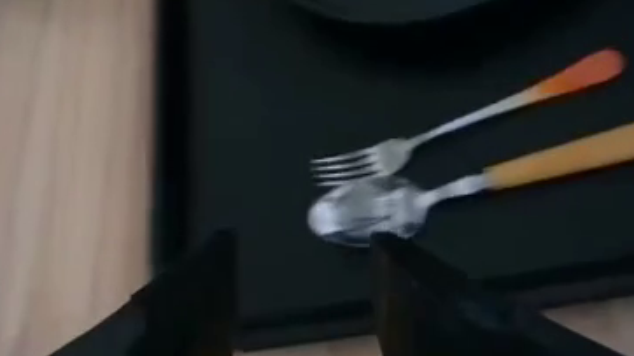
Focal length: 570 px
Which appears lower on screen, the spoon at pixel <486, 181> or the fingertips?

the fingertips

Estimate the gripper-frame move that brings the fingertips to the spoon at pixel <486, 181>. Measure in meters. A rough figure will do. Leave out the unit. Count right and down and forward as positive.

(0.11, 0.06, 0.19)

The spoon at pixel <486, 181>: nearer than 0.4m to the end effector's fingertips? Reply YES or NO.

YES

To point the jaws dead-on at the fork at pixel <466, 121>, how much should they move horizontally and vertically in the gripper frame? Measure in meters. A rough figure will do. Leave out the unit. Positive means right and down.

(0.11, 0.03)

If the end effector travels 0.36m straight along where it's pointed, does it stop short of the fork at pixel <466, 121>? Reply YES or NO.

NO

